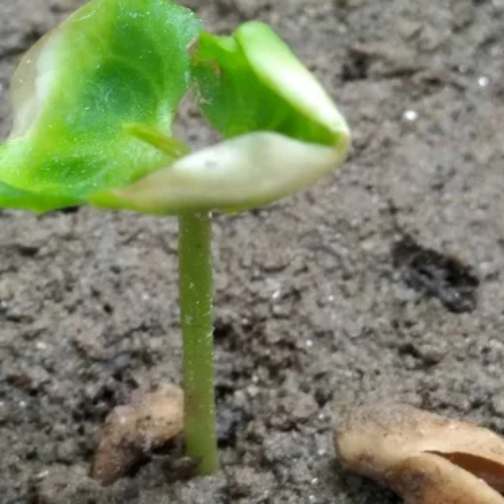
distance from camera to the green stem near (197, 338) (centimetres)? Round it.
15

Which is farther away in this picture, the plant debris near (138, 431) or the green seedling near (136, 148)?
plant debris

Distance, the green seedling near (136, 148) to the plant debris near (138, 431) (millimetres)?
41

